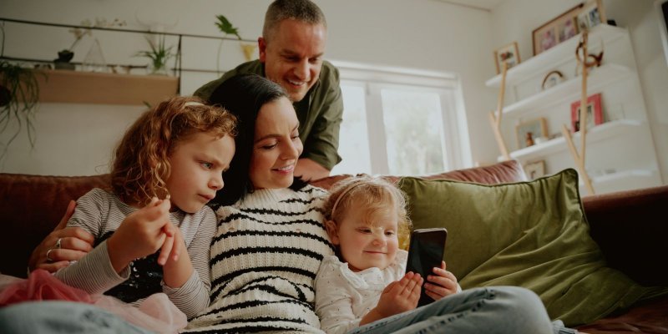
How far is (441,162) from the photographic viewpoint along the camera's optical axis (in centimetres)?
429

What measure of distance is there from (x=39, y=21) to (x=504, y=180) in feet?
9.72

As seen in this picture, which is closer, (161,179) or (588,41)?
(161,179)

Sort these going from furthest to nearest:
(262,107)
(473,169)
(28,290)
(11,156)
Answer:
1. (11,156)
2. (473,169)
3. (262,107)
4. (28,290)

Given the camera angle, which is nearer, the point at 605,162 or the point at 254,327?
the point at 254,327

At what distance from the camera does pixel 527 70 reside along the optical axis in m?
3.99

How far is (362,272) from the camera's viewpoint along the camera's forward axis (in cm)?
106

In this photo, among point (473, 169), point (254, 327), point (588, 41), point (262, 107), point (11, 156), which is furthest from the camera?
point (588, 41)

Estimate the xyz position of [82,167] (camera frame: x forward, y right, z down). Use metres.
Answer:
(2.88, -1.63, 0.00)

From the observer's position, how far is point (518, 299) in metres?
0.66

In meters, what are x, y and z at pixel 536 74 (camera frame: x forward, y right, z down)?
(4.04, 1.84, -0.84)

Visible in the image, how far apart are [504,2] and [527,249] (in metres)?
3.70

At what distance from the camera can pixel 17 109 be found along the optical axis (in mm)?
2725

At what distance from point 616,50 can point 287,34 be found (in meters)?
2.88

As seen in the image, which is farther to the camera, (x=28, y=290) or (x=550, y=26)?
(x=550, y=26)

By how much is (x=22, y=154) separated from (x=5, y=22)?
0.83m

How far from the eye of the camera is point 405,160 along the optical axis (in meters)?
4.09

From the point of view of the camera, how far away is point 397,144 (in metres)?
4.09

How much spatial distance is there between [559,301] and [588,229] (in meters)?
0.33

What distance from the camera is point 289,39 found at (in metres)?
1.72

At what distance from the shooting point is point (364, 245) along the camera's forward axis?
1.09 metres

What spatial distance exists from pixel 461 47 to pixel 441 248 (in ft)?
12.5

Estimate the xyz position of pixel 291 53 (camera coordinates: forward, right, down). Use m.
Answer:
(1.72, -0.16, -0.44)
